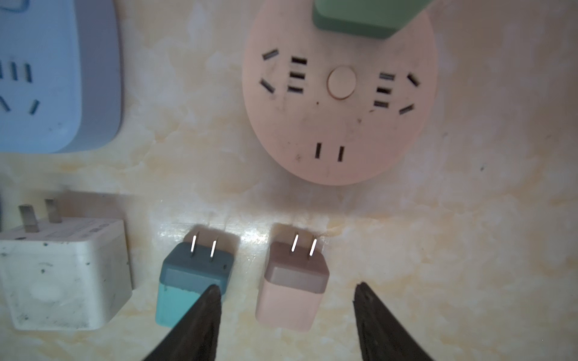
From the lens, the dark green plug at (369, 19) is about 82 mm away.
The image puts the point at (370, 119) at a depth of 107 mm.
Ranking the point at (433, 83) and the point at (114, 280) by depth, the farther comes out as the point at (114, 280).
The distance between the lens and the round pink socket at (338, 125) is 107 mm.
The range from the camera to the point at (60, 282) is 115 mm.
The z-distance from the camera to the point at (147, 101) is 126 mm.
